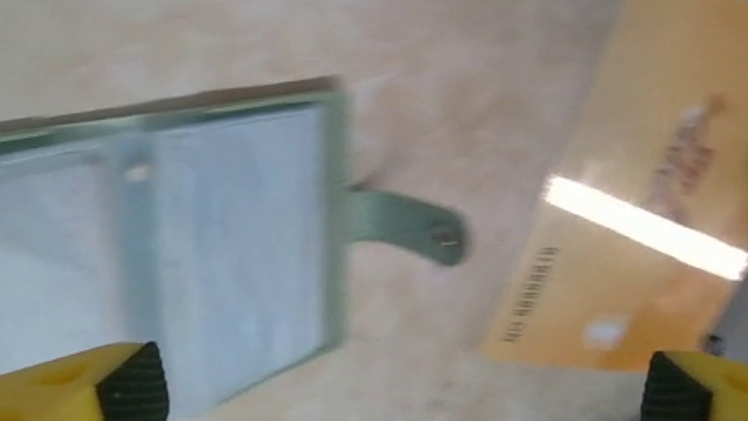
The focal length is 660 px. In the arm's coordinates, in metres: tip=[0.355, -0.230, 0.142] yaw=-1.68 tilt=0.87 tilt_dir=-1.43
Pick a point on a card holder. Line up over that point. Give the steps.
Card holder: at (112, 235)
Spot straight below the gripper: (64, 193)
Gap right in the picture ≈ 0.011 m
Gap up in the picture ≈ -0.015 m
Picture right, in the arm's axes = (cos(yaw), sin(yaw)) = (cos(-1.68), sin(-1.68)) = (-0.109, -0.994)
Picture up, in the arm's axes = (-sin(yaw), cos(yaw)) = (0.994, -0.109)
Move = gap right * picture right + gap up * picture up = 0.011 * (-0.109, -0.994) + (-0.015) * (0.994, -0.109) = (-0.016, -0.009) m
Target = tip + move = (0.355, -0.230) + (-0.016, -0.009) = (0.339, -0.239) m
Distance to move = sqrt((-0.016)^2 + (-0.009)^2) = 0.018 m
Lined up before the move (within 0.02 m)? 0.018 < 0.02, so yes
